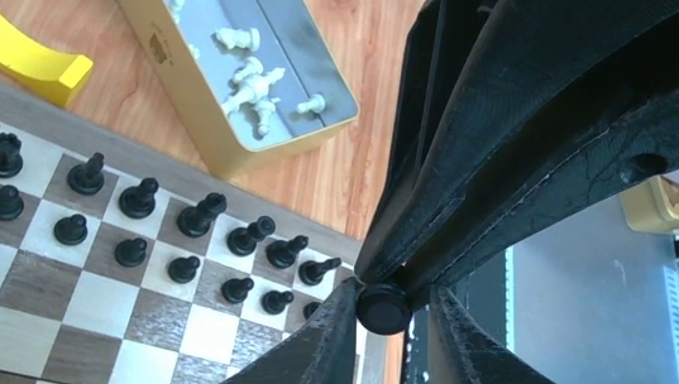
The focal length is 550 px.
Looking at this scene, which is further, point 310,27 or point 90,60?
point 310,27

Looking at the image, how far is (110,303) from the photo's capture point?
0.999ft

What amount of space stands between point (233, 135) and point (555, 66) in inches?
11.31

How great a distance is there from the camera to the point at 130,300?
1.021 feet

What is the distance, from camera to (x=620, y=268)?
0.668m

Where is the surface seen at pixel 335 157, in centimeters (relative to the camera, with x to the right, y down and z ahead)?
(-0.2, -2.9, 46.8)

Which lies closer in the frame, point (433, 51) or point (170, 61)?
point (433, 51)

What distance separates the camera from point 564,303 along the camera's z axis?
1.885 ft

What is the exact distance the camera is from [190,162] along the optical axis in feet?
1.280

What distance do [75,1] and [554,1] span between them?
38.0cm

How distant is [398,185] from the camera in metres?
0.147

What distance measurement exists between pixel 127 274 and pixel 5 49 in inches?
5.93

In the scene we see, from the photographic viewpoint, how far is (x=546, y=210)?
121mm

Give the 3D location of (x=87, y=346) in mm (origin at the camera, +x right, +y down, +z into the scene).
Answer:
(-129, 80, 291)

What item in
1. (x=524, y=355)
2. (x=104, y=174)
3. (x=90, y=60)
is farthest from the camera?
(x=524, y=355)

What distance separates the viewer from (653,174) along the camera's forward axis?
10.8cm

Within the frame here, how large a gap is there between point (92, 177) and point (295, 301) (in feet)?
0.468
